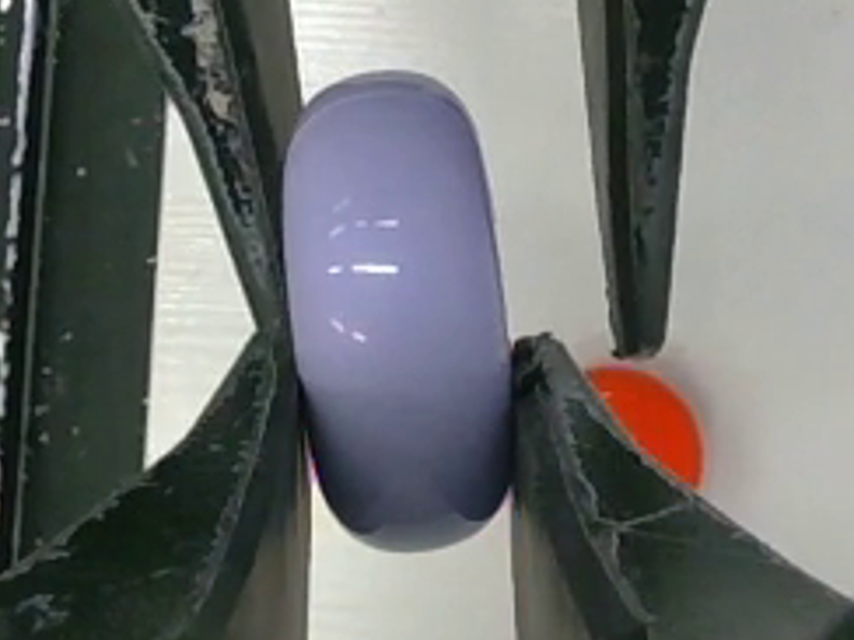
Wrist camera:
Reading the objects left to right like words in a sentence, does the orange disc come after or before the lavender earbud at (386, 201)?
After
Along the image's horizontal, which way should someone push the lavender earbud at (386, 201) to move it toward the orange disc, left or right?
Right
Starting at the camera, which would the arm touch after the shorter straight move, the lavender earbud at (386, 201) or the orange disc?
The lavender earbud
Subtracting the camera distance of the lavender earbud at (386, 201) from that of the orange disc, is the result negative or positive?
Positive
